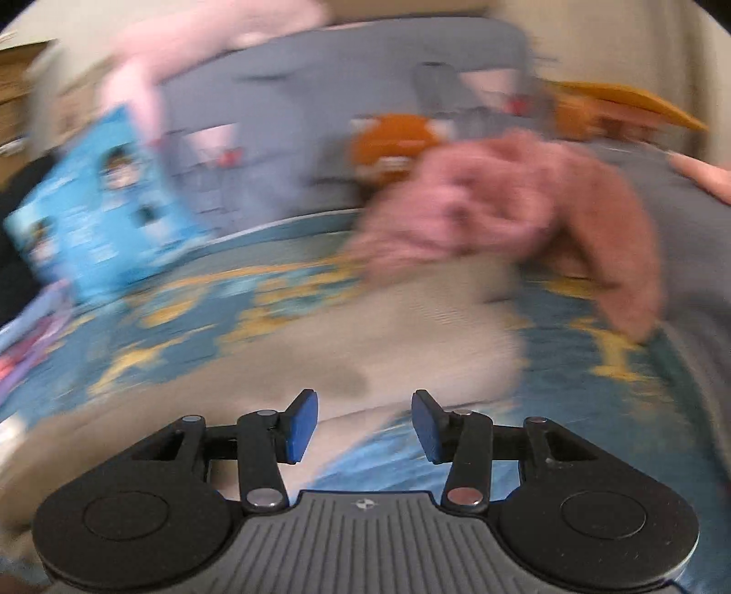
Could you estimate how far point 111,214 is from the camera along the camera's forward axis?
0.541m

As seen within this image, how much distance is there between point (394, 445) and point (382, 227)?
10.89 inches

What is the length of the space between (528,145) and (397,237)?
0.204 m

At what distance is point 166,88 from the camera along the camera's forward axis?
1.959 feet

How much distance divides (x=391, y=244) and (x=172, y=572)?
39.5 cm

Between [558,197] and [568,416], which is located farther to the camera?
[558,197]

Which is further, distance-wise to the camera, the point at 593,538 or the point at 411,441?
the point at 411,441

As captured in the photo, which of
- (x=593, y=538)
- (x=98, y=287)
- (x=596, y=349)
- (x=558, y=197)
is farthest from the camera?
(x=98, y=287)

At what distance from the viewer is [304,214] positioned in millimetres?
673

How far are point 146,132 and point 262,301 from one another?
570 mm

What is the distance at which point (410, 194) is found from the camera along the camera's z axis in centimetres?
38.5

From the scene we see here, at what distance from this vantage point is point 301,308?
422mm

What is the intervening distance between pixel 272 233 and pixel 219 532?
0.683 metres

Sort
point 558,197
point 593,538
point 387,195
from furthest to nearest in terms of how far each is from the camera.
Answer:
point 387,195 → point 558,197 → point 593,538

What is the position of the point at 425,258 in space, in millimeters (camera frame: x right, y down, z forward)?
(67, -63, 384)

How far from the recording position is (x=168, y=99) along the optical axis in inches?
23.90

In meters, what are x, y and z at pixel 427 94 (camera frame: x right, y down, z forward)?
(0.121, -0.437, 0.564)

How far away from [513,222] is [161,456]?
1.135ft

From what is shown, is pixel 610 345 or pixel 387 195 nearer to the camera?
pixel 610 345

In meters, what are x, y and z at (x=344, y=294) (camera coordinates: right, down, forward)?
(-0.030, -0.024, 0.437)

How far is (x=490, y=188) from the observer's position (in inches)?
13.09

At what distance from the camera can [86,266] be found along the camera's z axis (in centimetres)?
52.5

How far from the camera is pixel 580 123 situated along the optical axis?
47.4 centimetres
